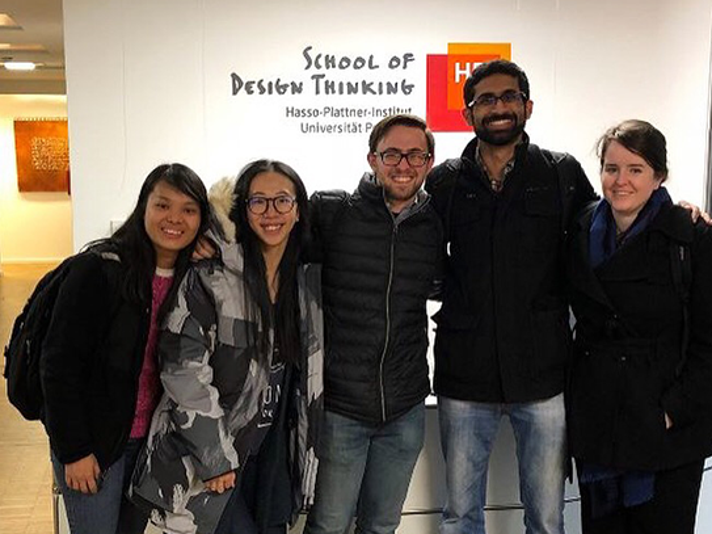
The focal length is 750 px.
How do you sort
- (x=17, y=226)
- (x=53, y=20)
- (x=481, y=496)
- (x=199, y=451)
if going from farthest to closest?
(x=17, y=226) → (x=53, y=20) → (x=481, y=496) → (x=199, y=451)

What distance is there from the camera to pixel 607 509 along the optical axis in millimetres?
2064

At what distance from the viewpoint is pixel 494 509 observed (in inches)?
100

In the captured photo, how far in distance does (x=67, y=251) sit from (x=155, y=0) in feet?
31.6

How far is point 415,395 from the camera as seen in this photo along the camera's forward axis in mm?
2063

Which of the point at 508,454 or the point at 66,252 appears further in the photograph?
the point at 66,252

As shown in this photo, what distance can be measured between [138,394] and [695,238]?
1466mm

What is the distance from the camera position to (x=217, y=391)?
1817 millimetres

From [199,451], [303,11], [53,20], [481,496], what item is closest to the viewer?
[199,451]

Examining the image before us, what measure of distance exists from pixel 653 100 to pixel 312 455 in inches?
140

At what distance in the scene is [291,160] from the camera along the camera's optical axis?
4.43m

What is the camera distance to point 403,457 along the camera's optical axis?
209 cm

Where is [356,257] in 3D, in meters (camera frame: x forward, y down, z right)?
(2.01, -0.02, 0.00)

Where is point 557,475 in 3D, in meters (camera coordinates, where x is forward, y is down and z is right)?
(2.13, 0.59, 0.57)

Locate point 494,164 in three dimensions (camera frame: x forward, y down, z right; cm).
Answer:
(217, -30, 40)

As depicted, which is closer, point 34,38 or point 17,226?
point 34,38

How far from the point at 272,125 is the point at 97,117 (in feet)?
3.14

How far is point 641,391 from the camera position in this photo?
6.39 feet

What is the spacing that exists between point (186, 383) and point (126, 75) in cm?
286

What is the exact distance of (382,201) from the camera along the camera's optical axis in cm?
204

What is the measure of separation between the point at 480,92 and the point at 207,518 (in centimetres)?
136

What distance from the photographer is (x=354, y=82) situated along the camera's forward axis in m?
4.38

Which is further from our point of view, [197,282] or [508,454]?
[508,454]
